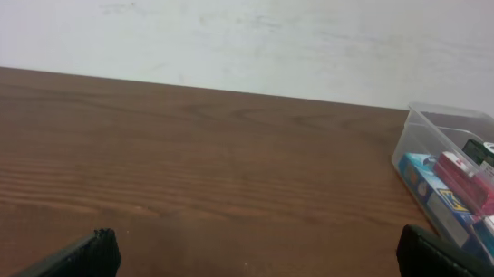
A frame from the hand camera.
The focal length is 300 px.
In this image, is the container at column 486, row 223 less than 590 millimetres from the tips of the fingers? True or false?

True.

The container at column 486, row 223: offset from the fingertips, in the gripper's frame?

Right: 229 millimetres / down: 128 millimetres / forward: 148 millimetres.

